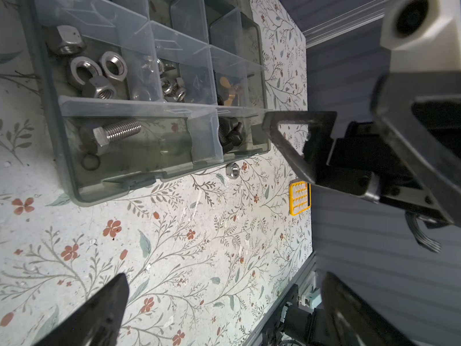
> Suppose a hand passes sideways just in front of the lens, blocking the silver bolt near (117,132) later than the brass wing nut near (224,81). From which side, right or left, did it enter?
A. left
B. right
B
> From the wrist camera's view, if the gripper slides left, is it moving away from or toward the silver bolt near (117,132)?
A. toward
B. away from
A
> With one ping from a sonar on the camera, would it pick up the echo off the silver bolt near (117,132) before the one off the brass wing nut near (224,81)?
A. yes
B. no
A
